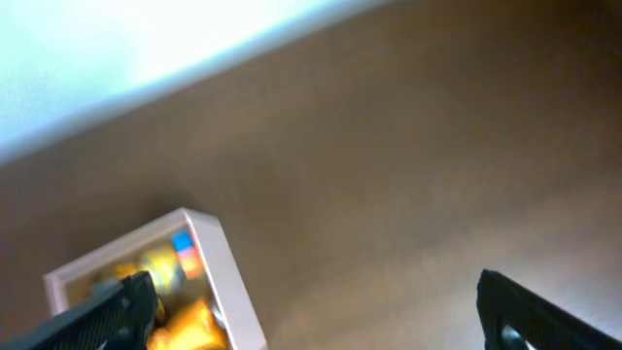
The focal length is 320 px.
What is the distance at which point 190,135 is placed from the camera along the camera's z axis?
0.532 meters

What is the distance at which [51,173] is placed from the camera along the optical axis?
550 millimetres

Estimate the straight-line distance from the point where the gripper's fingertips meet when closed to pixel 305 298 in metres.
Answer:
0.366

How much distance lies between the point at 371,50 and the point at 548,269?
0.410 m

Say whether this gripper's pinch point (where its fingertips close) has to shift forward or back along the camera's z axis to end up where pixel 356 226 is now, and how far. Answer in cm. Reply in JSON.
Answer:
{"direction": "forward", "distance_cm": 35.7}

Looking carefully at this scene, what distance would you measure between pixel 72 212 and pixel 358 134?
19.29 inches

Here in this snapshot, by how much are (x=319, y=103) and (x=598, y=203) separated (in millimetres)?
412

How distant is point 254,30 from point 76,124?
35.7cm

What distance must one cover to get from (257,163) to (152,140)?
0.644 ft

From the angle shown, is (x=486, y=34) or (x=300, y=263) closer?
(x=300, y=263)

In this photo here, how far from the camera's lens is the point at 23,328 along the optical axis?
47.8cm

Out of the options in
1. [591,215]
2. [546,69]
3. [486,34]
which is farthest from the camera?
[486,34]

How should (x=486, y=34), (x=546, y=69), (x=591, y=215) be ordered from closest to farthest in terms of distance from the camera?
(x=591, y=215) < (x=546, y=69) < (x=486, y=34)

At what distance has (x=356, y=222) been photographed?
45.4 centimetres

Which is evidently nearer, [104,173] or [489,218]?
[489,218]

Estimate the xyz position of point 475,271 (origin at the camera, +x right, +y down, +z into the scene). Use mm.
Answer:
(222, 130, 414)

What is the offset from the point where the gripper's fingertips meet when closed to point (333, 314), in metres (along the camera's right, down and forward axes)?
(0.035, 0.155, 0.329)

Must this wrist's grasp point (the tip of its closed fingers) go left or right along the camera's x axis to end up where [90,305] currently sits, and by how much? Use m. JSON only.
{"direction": "left", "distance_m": 0.049}

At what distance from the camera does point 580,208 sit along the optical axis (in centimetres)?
41.8

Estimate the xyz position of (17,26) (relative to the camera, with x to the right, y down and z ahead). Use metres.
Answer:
(-0.350, -0.177, 0.377)

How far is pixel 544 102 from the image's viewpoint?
0.465 metres

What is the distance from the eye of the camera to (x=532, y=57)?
0.488 meters

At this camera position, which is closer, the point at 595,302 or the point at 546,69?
the point at 595,302

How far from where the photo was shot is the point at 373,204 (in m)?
0.457

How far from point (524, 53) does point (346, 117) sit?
0.973 ft

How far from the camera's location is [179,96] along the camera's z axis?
55.8cm

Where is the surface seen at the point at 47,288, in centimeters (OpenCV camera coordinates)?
(-41.1, 18.0, 49.1)
